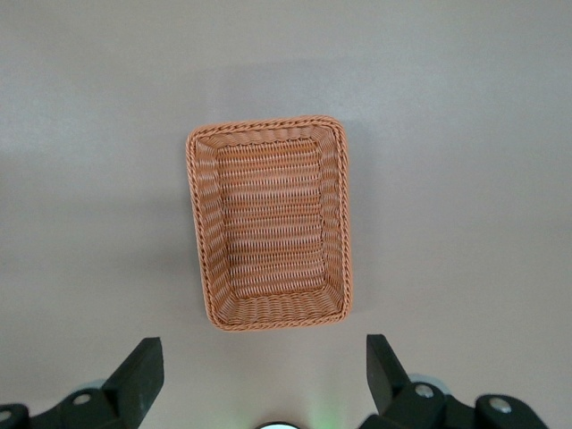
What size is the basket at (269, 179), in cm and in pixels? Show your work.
Actual size ≈ 33.3 cm
Edges: (264, 121), (280, 327)
Size in pixels = √((280 - 264)² + (327 - 121)²) = 207 px
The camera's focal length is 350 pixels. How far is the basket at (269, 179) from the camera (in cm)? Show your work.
Depth = focal length × actual size / size in pixels = 350 × 33.3 / 207 = 56.3 cm
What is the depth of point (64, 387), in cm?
67.5
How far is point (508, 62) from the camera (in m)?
0.56
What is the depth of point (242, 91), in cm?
56.6
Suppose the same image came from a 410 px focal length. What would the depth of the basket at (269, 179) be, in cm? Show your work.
Depth = focal length × actual size / size in pixels = 410 × 33.3 / 207 = 66.0 cm
